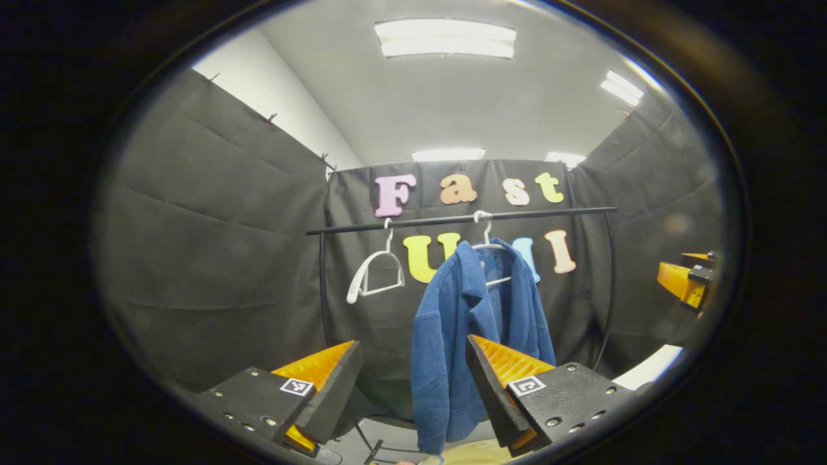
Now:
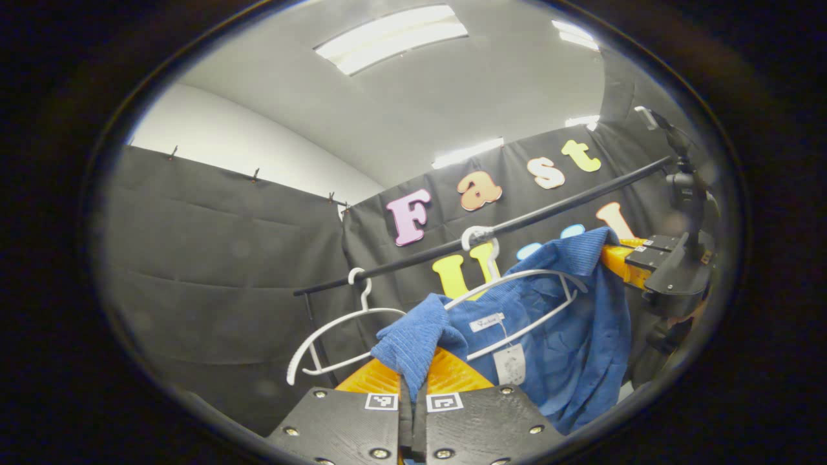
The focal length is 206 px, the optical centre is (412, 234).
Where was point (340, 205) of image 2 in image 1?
[328, 167]
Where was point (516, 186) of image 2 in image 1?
[489, 195]
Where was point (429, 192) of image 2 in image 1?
[416, 179]
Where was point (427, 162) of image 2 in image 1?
[409, 152]
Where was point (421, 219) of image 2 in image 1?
[403, 199]
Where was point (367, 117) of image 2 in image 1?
[380, 97]
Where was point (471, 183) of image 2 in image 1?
[454, 182]
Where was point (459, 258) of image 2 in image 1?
[427, 239]
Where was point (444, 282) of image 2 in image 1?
[411, 255]
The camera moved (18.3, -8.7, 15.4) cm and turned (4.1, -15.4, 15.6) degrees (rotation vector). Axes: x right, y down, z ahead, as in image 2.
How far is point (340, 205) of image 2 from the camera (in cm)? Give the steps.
Same point in image 1: (328, 167)
Lens distortion: too large to triangulate
Estimated depth: about 148.4 cm
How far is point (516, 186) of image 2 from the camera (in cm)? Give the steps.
Same point in image 1: (489, 195)
Lens distortion: too large to triangulate
Estimated depth: about 96.6 cm
